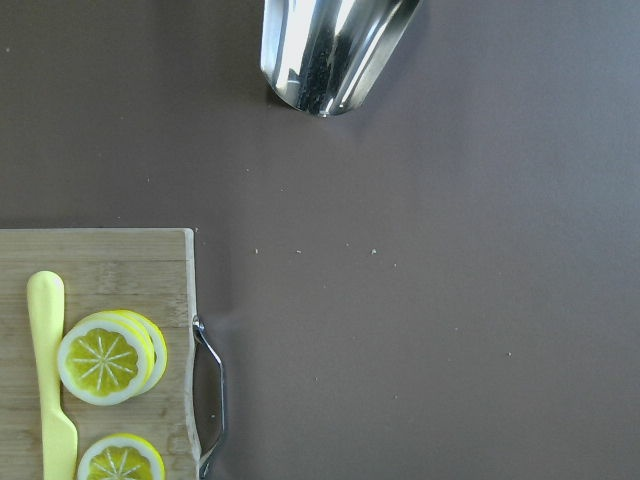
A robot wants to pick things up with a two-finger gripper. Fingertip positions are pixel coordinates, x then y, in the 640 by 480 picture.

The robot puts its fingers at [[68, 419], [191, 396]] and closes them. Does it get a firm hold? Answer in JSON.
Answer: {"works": false, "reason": "slips"}

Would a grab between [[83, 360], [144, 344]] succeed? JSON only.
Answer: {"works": false, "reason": "too_narrow"}

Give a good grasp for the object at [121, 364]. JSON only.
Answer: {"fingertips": [[52, 366], [174, 337]]}

